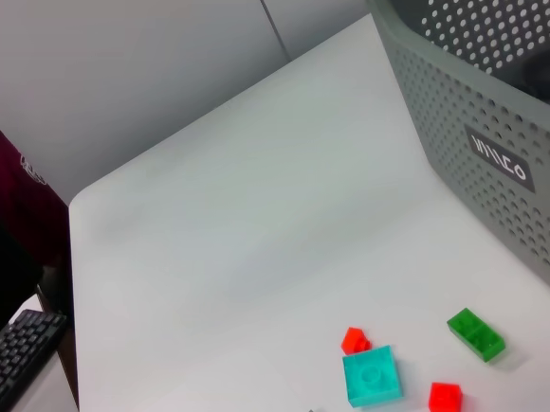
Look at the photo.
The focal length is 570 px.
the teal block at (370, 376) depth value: 35 centimetres
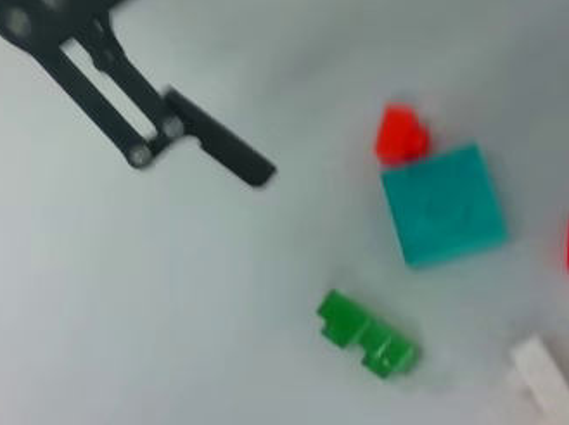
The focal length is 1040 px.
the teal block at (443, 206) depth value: 32 centimetres
